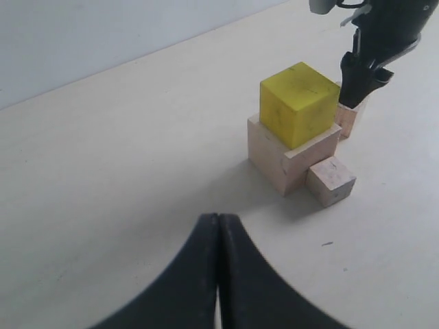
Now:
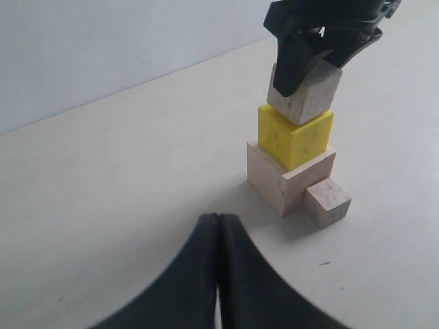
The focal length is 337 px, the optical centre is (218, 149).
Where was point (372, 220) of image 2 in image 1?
[377, 199]
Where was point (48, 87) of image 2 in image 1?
[39, 61]
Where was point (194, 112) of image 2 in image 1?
[193, 88]
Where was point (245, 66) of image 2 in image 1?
[246, 38]
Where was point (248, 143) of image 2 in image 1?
[249, 120]
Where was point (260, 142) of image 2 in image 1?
[262, 119]
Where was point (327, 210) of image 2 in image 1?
[331, 189]
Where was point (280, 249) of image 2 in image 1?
[282, 229]
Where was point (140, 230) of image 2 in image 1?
[138, 210]
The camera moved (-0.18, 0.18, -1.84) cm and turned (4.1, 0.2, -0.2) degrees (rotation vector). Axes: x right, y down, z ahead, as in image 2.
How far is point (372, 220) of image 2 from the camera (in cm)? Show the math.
In image 1: (377, 199)
Lens distortion: small
With the camera's turn undone = (377, 199) rotated by (-4.1, -0.2, 0.2) degrees = (377, 224)
Shift in x = 377 - 372 = 5 px, too small to triangulate
Depth ~ 43.5 cm
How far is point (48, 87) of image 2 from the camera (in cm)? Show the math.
In image 1: (39, 61)
Lens distortion: small
With the camera's turn undone = (39, 61) rotated by (-4.1, -0.2, 0.2) degrees = (41, 86)
Shift in x = 41 - 48 = -7 px, too small to triangulate
Depth ~ 59.3 cm
